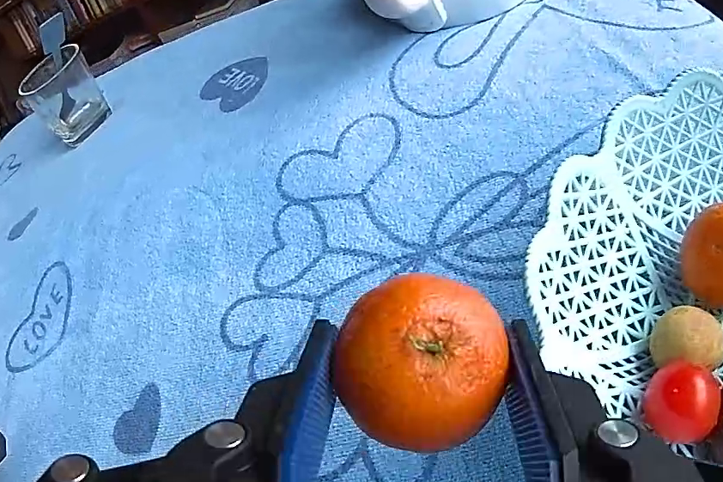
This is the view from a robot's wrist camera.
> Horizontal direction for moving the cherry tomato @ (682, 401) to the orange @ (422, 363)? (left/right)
Left
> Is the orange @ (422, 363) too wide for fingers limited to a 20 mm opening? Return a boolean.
True
